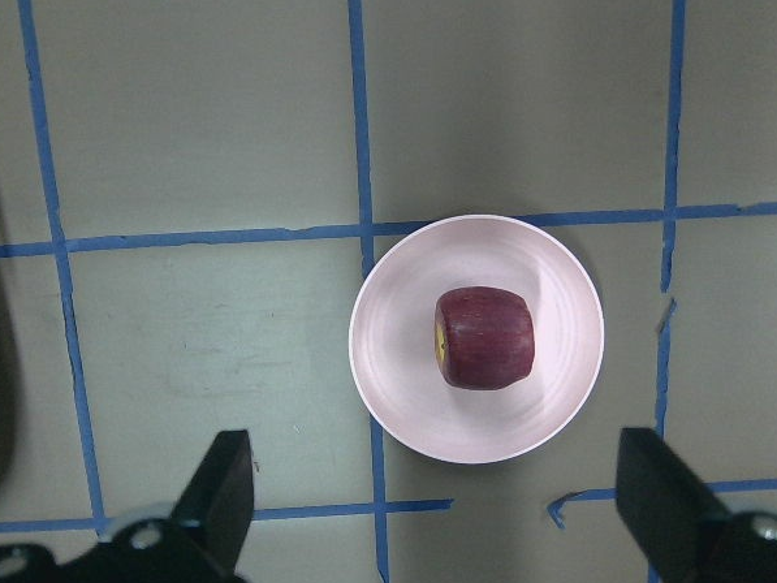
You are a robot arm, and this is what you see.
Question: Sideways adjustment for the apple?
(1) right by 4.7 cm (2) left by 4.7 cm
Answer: (1)

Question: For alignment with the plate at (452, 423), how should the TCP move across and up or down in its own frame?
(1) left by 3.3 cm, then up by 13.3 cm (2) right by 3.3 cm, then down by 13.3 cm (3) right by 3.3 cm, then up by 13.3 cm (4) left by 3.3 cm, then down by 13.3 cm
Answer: (2)

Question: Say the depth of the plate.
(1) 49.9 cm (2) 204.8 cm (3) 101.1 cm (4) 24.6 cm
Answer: (1)

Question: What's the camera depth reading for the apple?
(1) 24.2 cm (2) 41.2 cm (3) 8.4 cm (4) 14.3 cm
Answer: (2)

